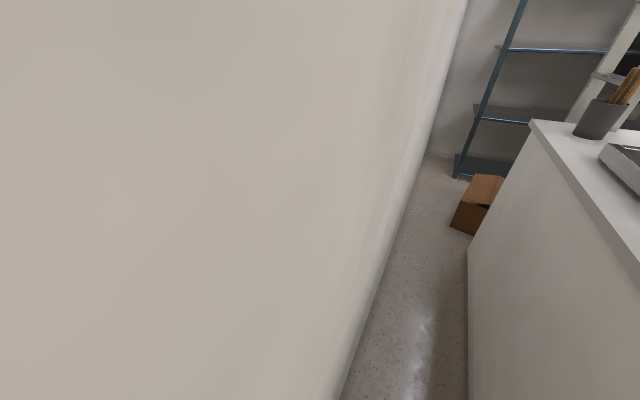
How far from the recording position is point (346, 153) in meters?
0.192

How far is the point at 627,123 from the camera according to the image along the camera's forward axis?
1.896m

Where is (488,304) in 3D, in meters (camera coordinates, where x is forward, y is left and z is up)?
(1.033, -0.742, -0.460)

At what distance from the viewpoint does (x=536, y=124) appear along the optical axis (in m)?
1.055

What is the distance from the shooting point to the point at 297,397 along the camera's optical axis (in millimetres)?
272

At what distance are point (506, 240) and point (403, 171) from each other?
2.253 feet

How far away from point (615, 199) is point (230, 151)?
914mm

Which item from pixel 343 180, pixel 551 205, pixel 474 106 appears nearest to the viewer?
pixel 343 180

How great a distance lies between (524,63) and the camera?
2.084 metres

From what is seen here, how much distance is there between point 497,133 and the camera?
2439mm

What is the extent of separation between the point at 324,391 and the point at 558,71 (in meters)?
2.961

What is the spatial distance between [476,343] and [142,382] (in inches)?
53.05

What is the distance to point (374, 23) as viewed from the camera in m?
0.169

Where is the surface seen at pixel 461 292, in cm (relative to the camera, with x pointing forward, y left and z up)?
(134.9, -81.4, -53.2)

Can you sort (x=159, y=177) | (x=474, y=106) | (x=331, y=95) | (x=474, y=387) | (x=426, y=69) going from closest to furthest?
(x=159, y=177)
(x=331, y=95)
(x=426, y=69)
(x=474, y=387)
(x=474, y=106)

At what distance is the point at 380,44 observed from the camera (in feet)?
0.636

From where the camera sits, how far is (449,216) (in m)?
1.904

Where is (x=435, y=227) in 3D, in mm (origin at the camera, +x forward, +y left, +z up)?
(1796, -885, -211)

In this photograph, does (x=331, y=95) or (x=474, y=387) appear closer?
(x=331, y=95)

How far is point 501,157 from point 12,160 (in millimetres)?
3236

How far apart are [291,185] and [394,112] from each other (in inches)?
10.60

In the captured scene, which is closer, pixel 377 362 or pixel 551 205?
pixel 551 205

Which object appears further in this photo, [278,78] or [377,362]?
[377,362]
